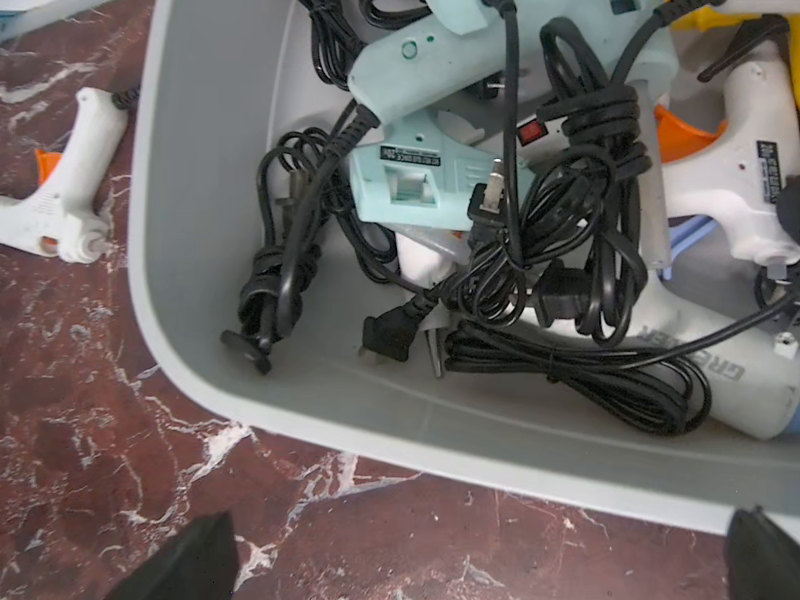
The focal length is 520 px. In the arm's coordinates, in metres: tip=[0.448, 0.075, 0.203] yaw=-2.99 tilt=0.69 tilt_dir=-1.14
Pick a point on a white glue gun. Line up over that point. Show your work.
White glue gun: at (50, 225)
Spot straight below the gripper: (540, 445)
Gap right in the picture: about -0.327 m
Gap up in the picture: about 0.108 m
Picture right, in the arm's axes = (cos(yaw), sin(yaw)) = (cos(-2.99), sin(-2.99)) = (-0.989, -0.151)
Picture up, in the arm's axes = (-sin(yaw), cos(yaw)) = (0.151, -0.989)
Move = gap right * picture right + gap up * picture up = -0.327 * (-0.989, -0.151) + 0.108 * (0.151, -0.989) = (0.340, -0.057) m
New position = tip + move = (0.448, 0.075) + (0.340, -0.057) = (0.788, 0.018) m
Distance to move = sqrt(0.340^2 + (-0.057)^2) = 0.345 m
Lined up before the move (within 0.02 m)? 0.345 >= 0.02, so no
